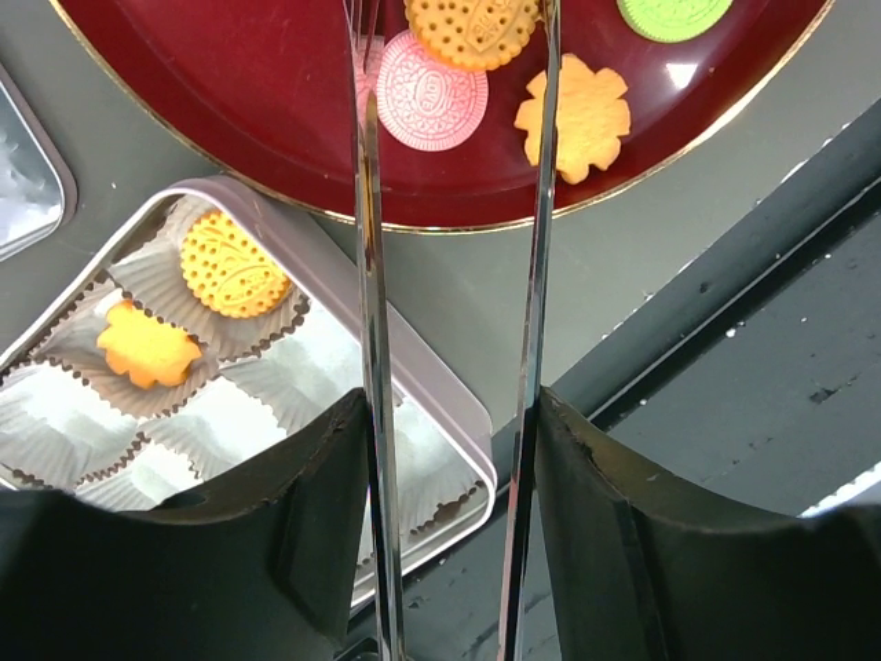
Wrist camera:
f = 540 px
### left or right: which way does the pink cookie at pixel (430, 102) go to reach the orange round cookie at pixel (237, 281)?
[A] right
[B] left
[B]

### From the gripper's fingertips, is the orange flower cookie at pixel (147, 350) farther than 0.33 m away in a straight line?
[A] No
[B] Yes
[A]

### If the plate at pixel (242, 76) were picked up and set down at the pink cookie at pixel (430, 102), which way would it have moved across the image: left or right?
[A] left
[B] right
[B]

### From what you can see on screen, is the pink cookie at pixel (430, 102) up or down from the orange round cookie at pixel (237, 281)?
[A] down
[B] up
[B]

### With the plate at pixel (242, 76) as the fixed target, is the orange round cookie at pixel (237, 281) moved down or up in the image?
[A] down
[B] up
[B]

